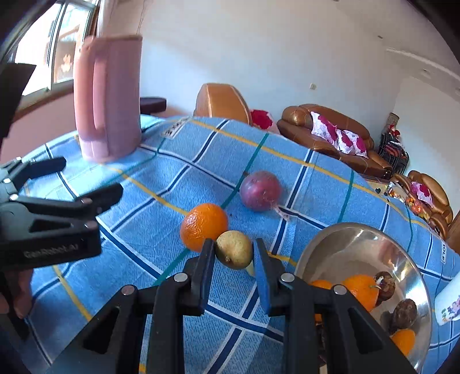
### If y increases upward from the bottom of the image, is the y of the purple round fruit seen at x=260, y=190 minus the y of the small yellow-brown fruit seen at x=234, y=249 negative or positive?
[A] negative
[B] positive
[B]

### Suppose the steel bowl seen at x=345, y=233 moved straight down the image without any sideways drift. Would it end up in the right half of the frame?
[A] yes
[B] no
[A]

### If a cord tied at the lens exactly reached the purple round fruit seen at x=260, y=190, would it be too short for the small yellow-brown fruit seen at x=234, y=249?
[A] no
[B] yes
[A]

